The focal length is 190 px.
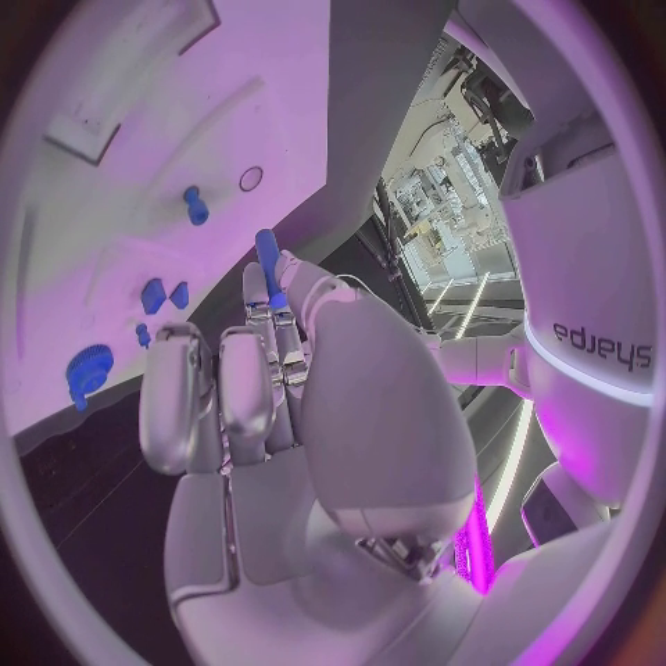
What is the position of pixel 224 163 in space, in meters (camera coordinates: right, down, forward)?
(-0.070, -0.092, 0.097)

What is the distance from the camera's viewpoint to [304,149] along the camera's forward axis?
0.465ft

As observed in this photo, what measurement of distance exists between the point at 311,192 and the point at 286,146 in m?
0.096

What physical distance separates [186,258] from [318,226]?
25.7 centimetres

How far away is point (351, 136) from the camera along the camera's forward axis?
165 mm

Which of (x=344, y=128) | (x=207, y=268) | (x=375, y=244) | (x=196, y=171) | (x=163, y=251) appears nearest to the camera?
(x=196, y=171)

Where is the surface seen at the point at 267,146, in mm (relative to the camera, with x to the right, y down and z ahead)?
(-45, -113, 112)

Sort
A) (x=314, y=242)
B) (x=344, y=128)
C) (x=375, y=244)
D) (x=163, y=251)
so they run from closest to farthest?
1. (x=163, y=251)
2. (x=344, y=128)
3. (x=314, y=242)
4. (x=375, y=244)

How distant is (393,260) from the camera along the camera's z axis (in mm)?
647

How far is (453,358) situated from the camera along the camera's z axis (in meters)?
0.374

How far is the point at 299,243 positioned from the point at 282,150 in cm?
22.3

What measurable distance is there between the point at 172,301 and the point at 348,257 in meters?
0.588

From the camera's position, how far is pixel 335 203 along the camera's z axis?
11.72 inches

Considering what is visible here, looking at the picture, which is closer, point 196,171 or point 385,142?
point 196,171

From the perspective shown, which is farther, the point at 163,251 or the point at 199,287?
the point at 199,287

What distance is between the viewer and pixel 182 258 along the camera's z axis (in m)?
0.139

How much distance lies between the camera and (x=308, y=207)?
248mm

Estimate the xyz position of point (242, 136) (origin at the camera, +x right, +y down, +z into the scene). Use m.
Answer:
(-0.055, -0.103, 0.091)

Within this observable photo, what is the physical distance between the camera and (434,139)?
154.9 centimetres

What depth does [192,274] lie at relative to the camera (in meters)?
0.169

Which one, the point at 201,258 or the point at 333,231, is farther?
the point at 333,231

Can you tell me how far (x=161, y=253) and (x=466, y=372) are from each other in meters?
0.525

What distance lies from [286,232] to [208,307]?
0.161m
